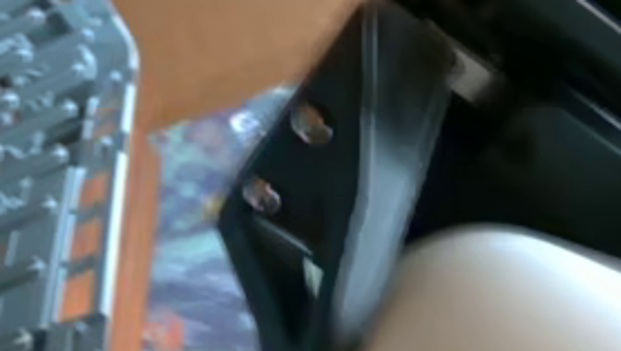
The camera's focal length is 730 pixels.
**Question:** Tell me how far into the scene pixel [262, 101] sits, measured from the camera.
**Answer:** 34.0 inches, roughly.

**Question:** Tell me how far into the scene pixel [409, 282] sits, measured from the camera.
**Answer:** 4.4 inches, roughly.

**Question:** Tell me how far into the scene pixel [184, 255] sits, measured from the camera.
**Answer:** 36.4 inches, roughly.

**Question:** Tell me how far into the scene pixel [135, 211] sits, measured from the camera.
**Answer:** 33.5 inches, roughly.

